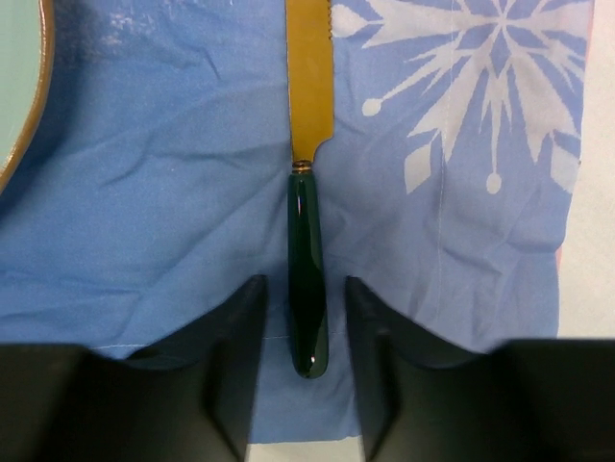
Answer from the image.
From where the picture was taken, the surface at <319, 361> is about 0.151m away.
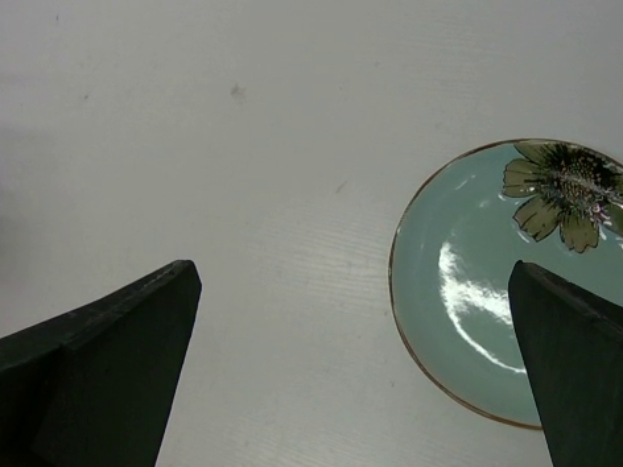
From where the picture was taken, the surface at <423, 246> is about 0.392m away.
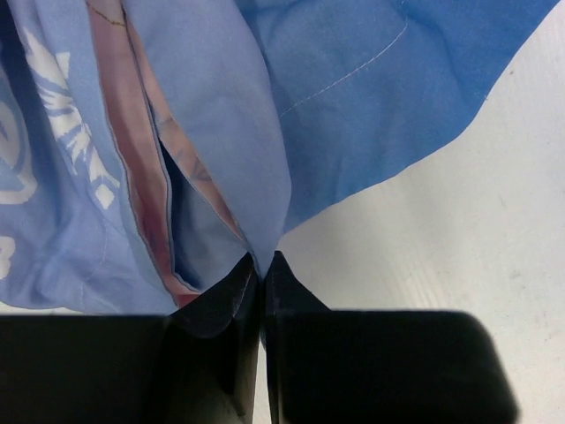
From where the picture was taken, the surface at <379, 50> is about 0.121m away.
